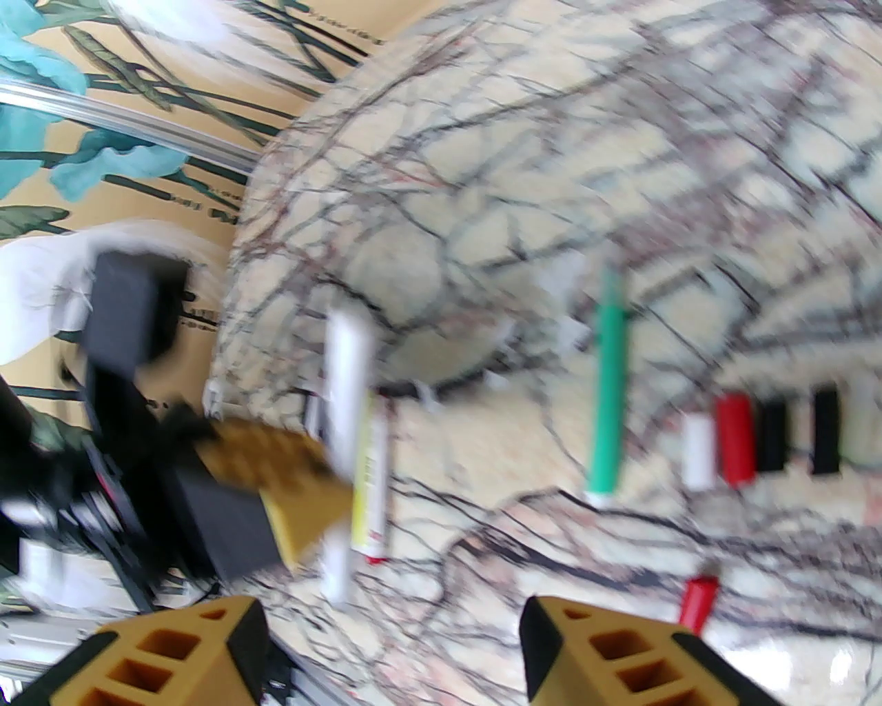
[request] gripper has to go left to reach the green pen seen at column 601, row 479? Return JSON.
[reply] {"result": false}
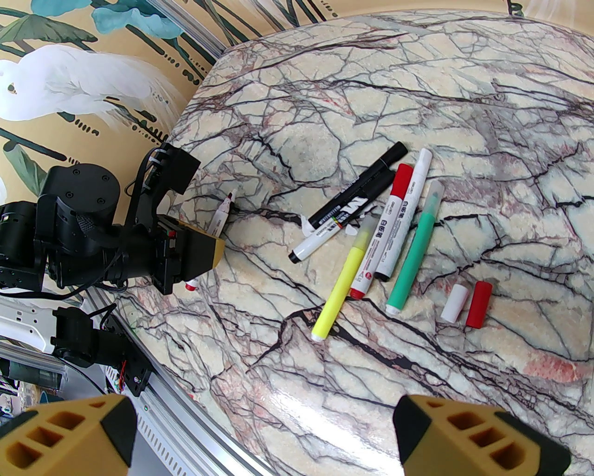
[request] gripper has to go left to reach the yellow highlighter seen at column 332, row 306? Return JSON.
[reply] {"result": false}
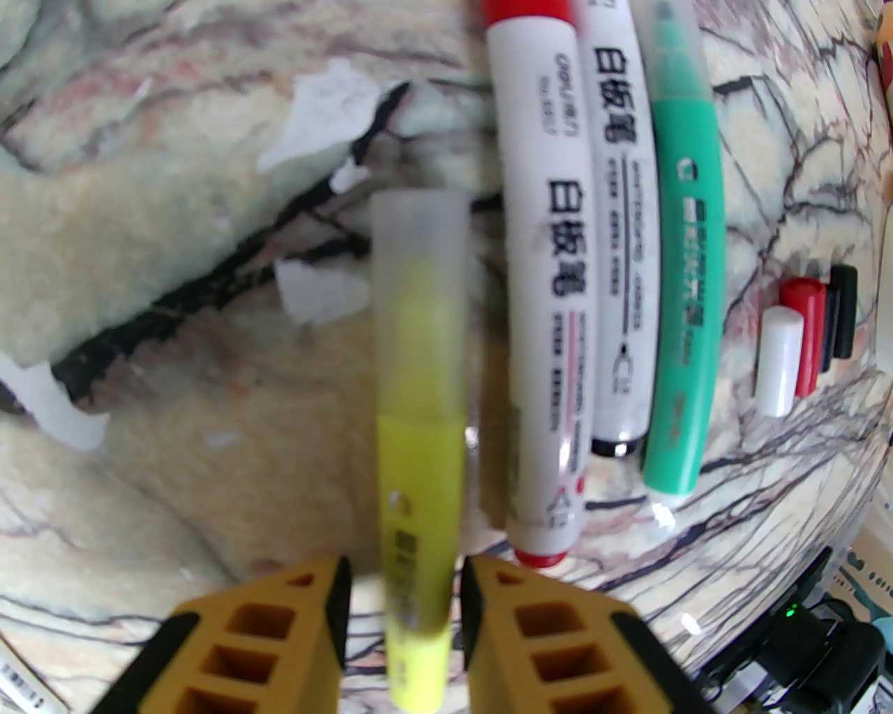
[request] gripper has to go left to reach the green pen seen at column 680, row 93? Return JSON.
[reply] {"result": false}
